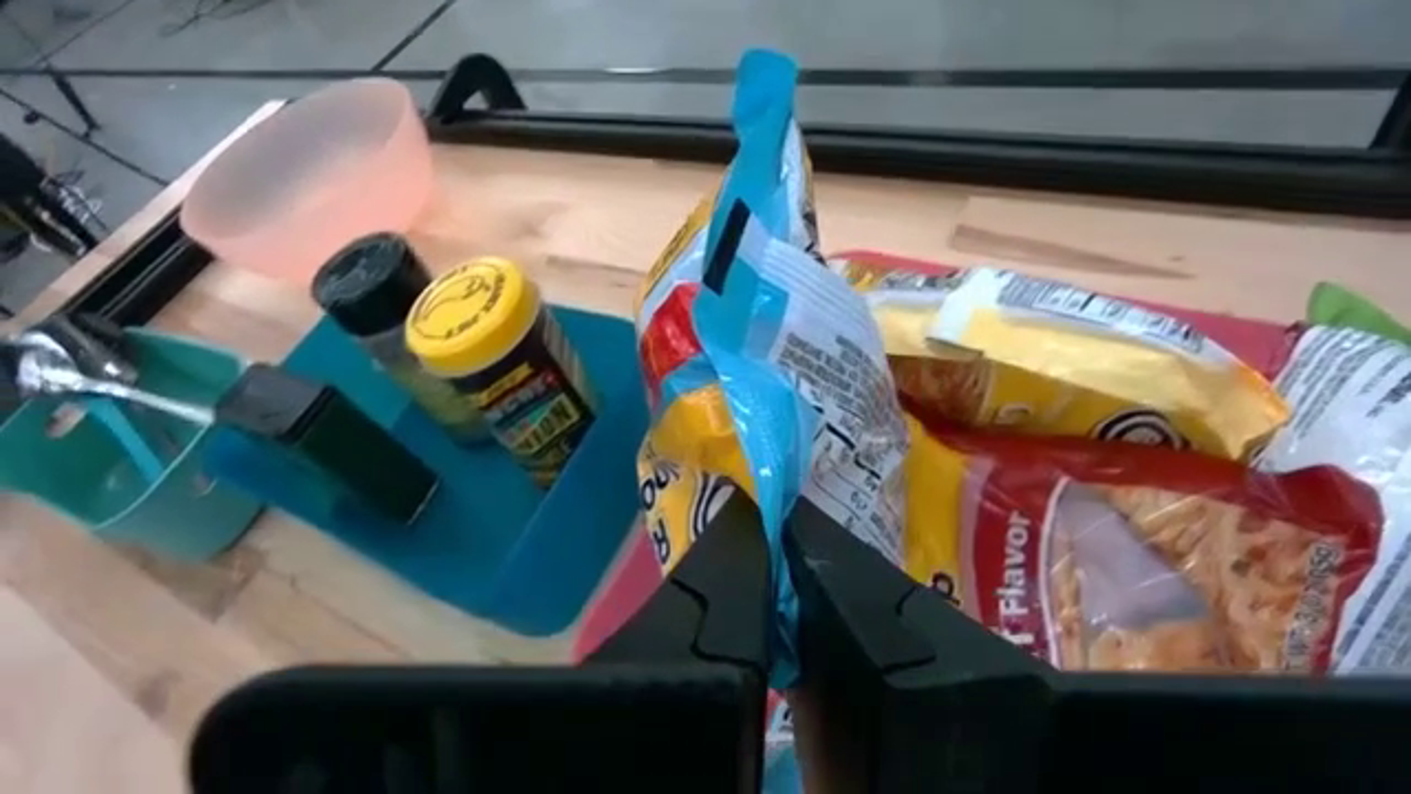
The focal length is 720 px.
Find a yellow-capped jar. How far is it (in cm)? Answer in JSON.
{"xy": [488, 340], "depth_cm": 24.4}
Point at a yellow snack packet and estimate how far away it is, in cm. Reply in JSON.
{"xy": [1026, 353], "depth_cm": 17.4}
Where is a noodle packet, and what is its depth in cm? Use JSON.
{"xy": [772, 393], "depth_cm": 10.3}
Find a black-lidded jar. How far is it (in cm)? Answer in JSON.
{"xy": [369, 283], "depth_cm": 28.9}
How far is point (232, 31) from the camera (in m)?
3.82
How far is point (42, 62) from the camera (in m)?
4.09
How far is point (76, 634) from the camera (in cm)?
37.0
